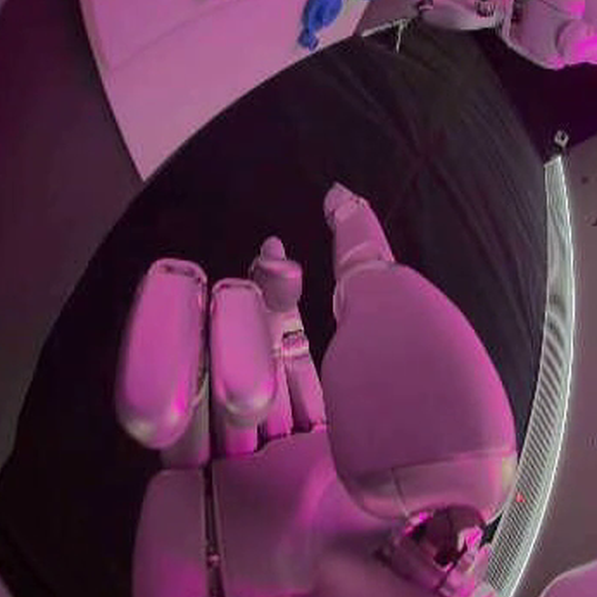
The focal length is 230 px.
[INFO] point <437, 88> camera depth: 0.98 m
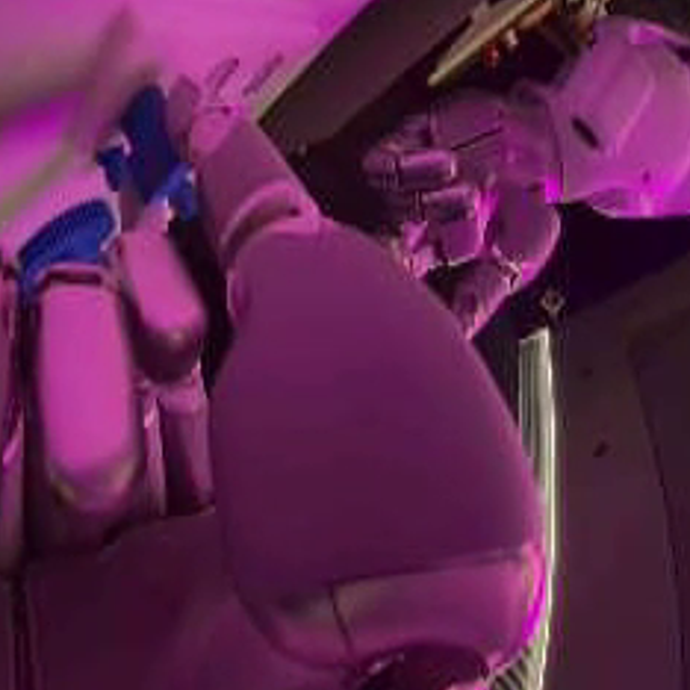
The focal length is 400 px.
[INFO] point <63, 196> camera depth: 0.13 m
